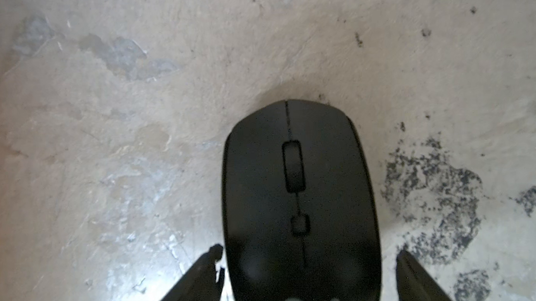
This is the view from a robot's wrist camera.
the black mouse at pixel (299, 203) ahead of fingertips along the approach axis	8 millimetres
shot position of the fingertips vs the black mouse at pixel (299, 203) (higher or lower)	lower
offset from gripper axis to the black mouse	2 millimetres left, 21 millimetres up
